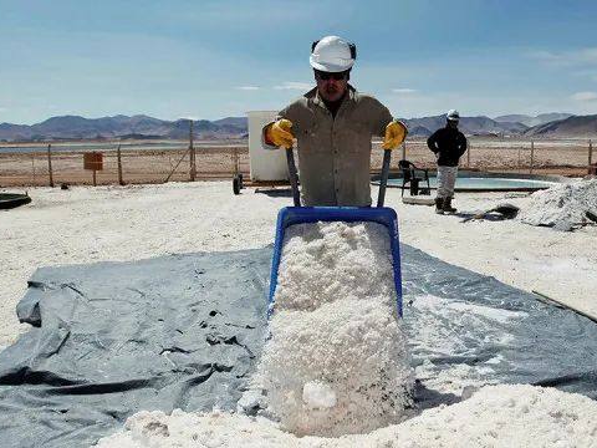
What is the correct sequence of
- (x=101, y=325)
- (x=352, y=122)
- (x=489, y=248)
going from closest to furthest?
(x=352, y=122)
(x=101, y=325)
(x=489, y=248)

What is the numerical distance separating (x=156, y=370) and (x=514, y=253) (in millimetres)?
5165

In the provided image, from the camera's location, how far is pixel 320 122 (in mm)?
3640

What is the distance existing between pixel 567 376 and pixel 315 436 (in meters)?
1.69

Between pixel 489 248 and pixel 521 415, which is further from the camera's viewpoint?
pixel 489 248

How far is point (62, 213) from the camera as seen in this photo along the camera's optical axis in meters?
11.7

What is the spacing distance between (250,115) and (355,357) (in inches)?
457

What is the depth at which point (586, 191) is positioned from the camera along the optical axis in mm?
9945

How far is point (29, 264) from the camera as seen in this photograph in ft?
23.6

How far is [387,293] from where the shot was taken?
10.3 feet

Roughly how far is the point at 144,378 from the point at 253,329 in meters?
0.97

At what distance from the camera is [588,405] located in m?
2.69

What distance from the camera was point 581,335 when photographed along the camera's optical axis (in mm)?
4122

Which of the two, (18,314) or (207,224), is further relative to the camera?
(207,224)

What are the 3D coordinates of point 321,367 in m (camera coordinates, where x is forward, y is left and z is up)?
(2.87, -0.11, -0.71)

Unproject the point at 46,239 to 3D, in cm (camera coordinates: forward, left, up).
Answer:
(881, 372, -23)

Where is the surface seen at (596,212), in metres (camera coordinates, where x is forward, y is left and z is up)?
(9.49, -4.99, 0.20)

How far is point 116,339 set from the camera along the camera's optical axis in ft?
13.9

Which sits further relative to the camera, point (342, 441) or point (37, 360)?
point (37, 360)

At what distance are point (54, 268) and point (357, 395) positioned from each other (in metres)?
4.44

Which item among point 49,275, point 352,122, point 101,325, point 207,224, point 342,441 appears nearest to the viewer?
point 342,441

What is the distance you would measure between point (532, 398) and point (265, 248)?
14.0ft

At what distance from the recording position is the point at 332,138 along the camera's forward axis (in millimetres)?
3648
